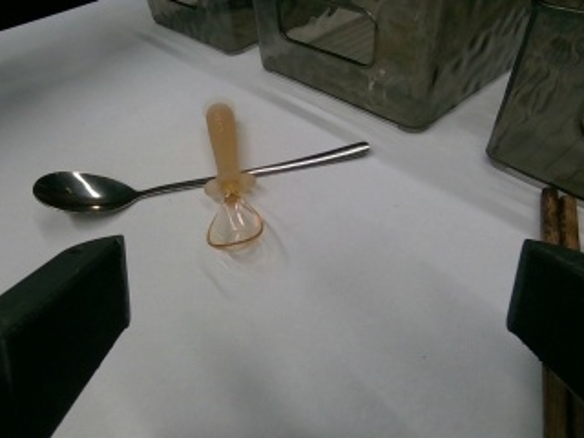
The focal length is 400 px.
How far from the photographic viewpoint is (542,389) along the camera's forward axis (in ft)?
0.441

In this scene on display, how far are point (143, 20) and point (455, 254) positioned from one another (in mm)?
416

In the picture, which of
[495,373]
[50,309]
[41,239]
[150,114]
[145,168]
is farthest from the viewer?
[150,114]

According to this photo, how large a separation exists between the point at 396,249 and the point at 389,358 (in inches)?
2.04

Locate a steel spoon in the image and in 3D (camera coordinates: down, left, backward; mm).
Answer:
(165, 187), at (-18, 72, -223)

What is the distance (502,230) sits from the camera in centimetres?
18.1

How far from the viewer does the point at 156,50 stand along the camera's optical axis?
36.8cm

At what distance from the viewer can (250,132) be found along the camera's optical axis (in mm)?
256

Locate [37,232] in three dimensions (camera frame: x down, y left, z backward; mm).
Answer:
(7, 139, -211)

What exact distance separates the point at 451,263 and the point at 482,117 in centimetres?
11.5

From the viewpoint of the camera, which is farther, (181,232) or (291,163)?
(291,163)

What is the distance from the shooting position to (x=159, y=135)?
26.5 centimetres

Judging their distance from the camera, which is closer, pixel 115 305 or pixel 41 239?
pixel 115 305

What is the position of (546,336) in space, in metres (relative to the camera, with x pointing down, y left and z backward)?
(0.024, -0.051, -0.081)

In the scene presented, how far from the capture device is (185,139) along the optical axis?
0.847ft

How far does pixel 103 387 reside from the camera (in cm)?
14.7

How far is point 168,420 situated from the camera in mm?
137

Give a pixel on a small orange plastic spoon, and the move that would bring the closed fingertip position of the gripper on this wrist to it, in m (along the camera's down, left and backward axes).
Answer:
(227, 179), offset (-0.028, 0.039, -0.098)

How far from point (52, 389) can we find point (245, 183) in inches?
6.19
